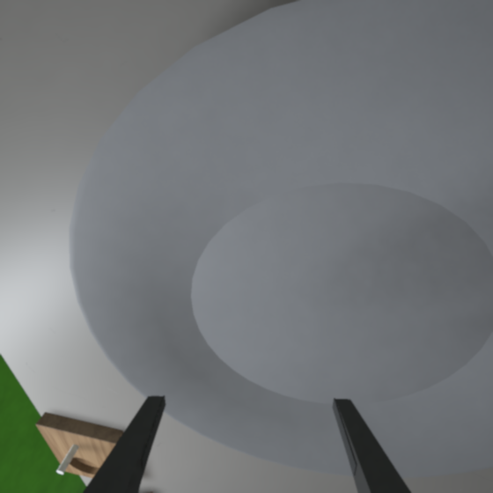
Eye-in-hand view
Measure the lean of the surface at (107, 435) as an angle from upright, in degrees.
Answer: about 0°
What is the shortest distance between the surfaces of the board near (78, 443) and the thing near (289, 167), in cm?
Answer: about 11.5 cm
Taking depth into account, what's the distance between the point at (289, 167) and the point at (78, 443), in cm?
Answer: about 33.6 cm
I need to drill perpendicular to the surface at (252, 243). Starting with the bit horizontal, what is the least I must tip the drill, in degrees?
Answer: about 90°
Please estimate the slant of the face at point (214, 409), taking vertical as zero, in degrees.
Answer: about 69°
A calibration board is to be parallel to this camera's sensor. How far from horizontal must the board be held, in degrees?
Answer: about 33°
